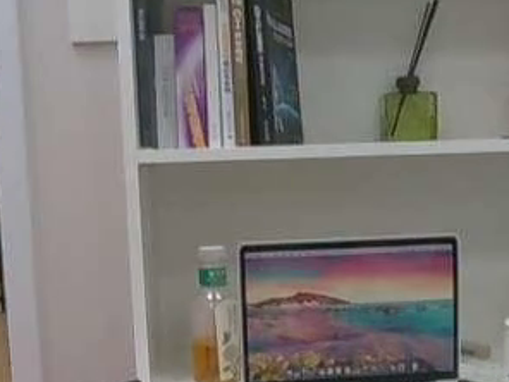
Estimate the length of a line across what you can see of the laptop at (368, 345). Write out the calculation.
Actual size ≈ 29.4 cm
Edge pixels: (245, 350), (458, 342)
Size in pixels = √((458 − 245)² + (350 − 342)²) = 213 px
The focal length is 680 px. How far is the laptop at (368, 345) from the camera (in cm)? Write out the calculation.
Distance from the camera = focal length × actual size ÷ size in pixels = 680 × 29.4 ÷ 213 = 93.9 cm
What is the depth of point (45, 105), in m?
1.144
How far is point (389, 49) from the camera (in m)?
1.172
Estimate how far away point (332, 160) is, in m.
1.185
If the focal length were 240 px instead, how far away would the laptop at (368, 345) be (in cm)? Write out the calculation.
Distance from the camera = focal length × actual size ÷ size in pixels = 240 × 29.4 ÷ 213 = 33.1 cm
